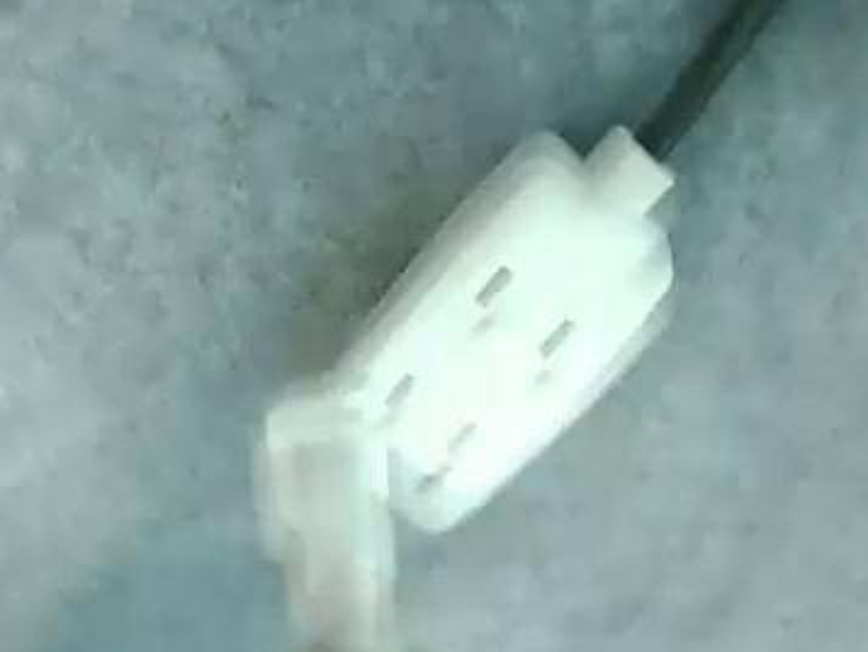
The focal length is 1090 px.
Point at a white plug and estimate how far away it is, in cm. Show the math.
Location: (536, 298)
Opposite edges: (391, 458), (654, 162)
Size in the image = √((654 - 391)² + (458 - 162)²) = 396 px
Physical size ≈ 6.1 cm
Depth = focal length × physical size / size in the image = 1090 × 6.1 / 396 = 16.8 cm
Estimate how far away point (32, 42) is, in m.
0.164
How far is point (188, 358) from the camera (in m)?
0.189
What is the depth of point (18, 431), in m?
0.201
